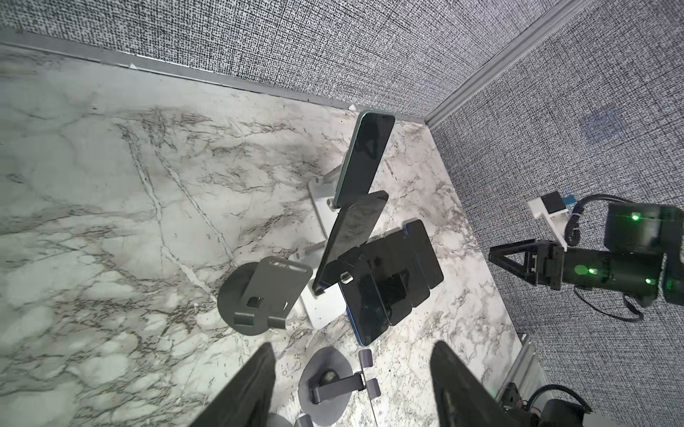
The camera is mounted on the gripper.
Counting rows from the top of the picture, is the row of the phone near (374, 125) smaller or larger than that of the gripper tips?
smaller
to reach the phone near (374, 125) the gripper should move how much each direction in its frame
right 36 mm / up 49 mm / forward 287 mm
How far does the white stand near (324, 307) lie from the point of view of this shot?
361 mm
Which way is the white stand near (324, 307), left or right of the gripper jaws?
left
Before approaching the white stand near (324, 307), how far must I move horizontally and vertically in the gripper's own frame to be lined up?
left 38 mm / down 186 mm
